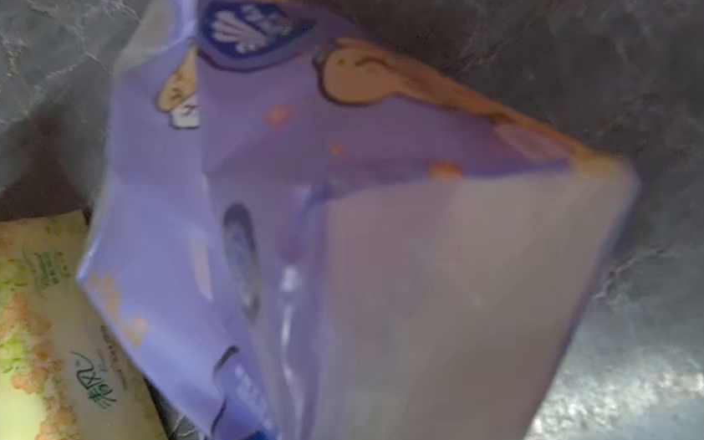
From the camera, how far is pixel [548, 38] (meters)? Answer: 0.171 meters
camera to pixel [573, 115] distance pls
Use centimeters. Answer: 17.1 centimeters
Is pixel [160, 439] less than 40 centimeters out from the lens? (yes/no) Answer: yes
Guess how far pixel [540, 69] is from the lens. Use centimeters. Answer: 17.3 centimeters
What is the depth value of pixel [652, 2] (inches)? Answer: 6.3 inches
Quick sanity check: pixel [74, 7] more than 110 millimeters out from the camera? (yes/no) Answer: yes
